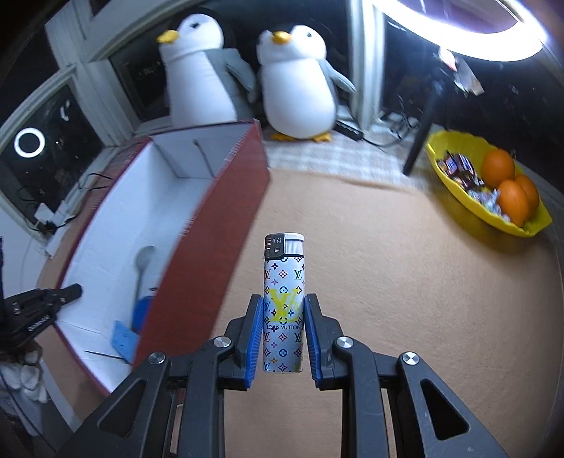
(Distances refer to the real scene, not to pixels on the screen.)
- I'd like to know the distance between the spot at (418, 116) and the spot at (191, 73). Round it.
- approx. 38 centimetres
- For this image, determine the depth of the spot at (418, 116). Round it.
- approx. 26 centimetres
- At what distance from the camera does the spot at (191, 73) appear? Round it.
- approx. 25 centimetres
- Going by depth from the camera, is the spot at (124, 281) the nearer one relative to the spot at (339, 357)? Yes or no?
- no
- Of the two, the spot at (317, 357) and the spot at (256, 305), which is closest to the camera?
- the spot at (317, 357)
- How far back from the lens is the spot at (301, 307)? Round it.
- approx. 12 centimetres
